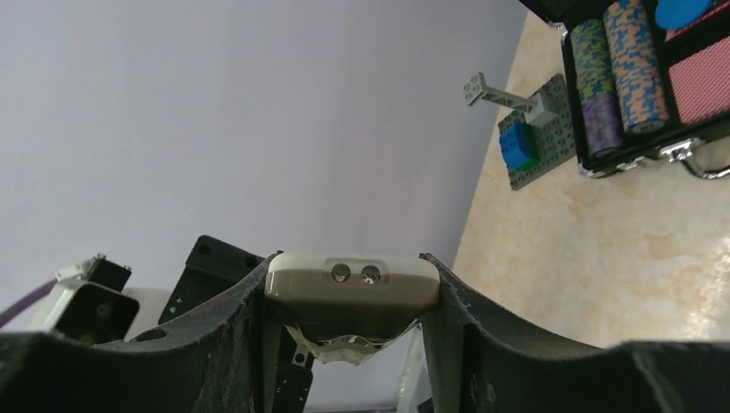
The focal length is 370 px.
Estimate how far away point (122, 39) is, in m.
0.497
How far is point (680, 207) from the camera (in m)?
0.369
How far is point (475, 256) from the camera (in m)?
0.654
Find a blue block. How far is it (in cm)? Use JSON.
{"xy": [518, 155], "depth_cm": 53.0}
